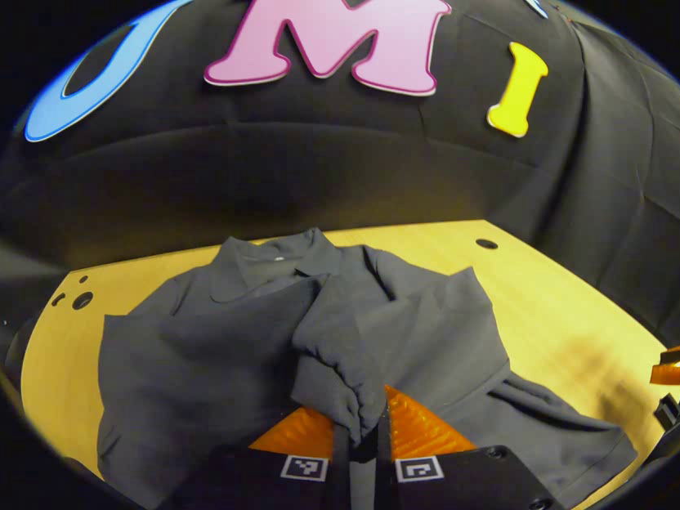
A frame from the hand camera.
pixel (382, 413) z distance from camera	10 cm.
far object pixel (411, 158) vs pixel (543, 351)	Pixel (411, 158).
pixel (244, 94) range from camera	28 cm.
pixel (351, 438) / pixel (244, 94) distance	42 cm.
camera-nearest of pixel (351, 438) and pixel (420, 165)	Pixel (351, 438).
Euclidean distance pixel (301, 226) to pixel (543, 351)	47 cm.
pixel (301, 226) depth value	50 cm.
